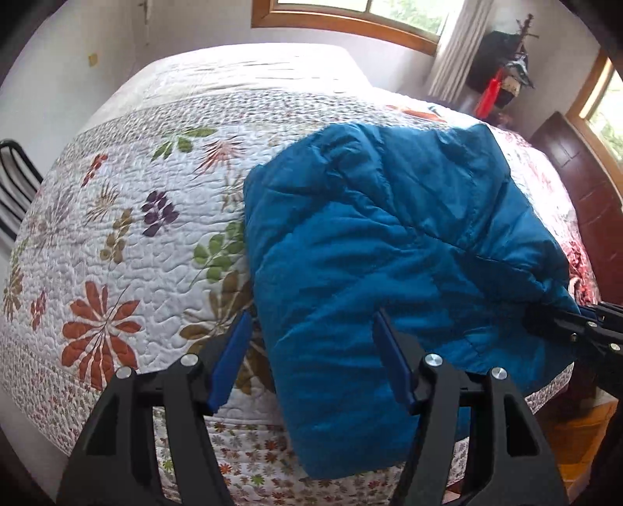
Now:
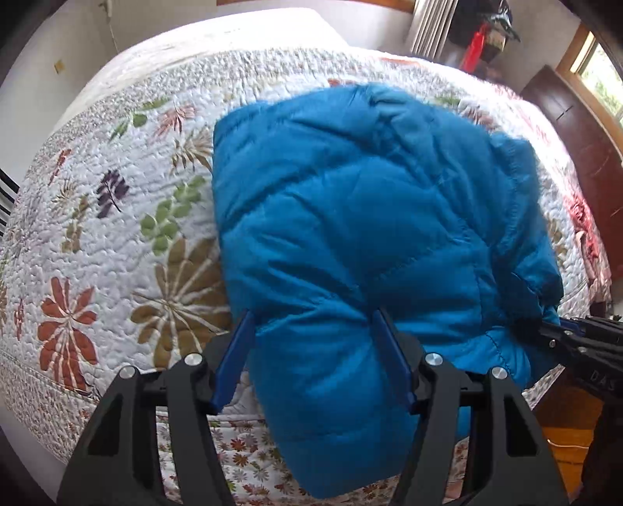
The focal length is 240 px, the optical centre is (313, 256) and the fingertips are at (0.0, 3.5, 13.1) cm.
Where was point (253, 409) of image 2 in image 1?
[281, 414]
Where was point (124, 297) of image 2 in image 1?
[174, 315]
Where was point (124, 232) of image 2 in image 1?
[174, 256]
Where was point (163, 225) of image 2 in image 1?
[216, 257]
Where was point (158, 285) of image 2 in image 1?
[211, 309]
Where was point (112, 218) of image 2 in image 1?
[160, 239]
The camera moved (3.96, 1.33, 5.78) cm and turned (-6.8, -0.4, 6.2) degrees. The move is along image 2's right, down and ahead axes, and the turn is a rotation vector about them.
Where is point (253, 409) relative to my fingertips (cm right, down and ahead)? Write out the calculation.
Match in image 1: (281, 414)
Lens distortion: too large to triangulate
Depth ≈ 15.8 cm
Right of the camera ≈ -4.7 cm
Down from the camera ≈ 12.2 cm
Offset = (right, down, depth) - fingertips = (-4.7, 12.2, 15.8) - (0.0, 3.5, 13.1) = (-4.7, 8.7, 2.7) cm
Would the fingertips close on that exact spot? no
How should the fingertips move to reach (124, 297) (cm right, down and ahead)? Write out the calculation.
Match in image 1: (174, 315)
Lens distortion: too large to triangulate
Depth ≈ 18.0 cm
Right of the camera ≈ -18.7 cm
Down from the camera ≈ 4.1 cm
Offset = (right, down, depth) - fingertips = (-18.7, 4.1, 18.0) - (0.0, 3.5, 13.1) = (-18.7, 0.6, 4.9) cm
Would the fingertips close on that exact spot? no
